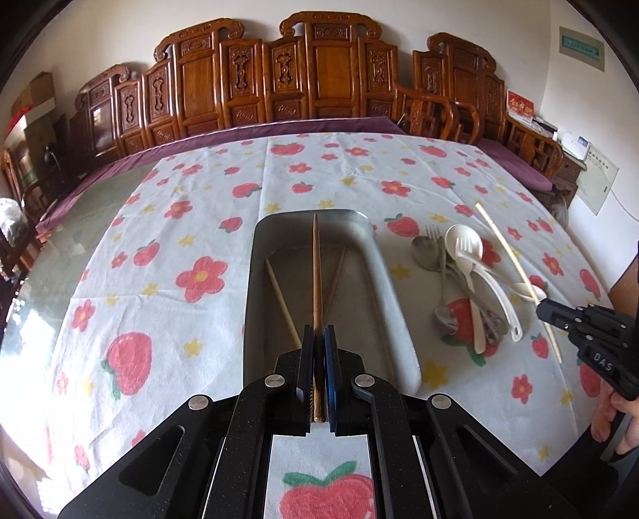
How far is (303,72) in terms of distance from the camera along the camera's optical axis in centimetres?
93.0

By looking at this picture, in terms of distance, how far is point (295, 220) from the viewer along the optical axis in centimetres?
27.1

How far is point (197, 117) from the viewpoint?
99.6cm

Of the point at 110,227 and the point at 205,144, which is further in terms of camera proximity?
the point at 205,144

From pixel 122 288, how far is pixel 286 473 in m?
0.308

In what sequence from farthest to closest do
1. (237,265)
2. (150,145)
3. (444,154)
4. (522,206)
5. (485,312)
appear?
(150,145)
(444,154)
(522,206)
(237,265)
(485,312)

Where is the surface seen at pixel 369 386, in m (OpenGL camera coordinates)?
(0.016, -0.036, -0.070)

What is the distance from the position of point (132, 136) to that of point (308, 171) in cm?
133.2

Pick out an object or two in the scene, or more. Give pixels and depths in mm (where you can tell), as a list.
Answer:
- open metal tray (376, 256): 236 mm
- pale chopstick (517, 264)

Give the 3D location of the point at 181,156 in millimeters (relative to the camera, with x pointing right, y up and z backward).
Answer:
(-384, 321, -552)

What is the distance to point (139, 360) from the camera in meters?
0.201

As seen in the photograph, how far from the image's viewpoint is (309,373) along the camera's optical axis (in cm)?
8.0

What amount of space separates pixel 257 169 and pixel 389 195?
0.873ft

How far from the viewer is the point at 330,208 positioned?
0.362 meters

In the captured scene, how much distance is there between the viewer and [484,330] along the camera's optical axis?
21.8 centimetres

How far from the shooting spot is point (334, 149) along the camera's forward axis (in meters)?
0.519

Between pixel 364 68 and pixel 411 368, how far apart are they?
4.483 feet

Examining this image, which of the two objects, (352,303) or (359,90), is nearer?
(352,303)
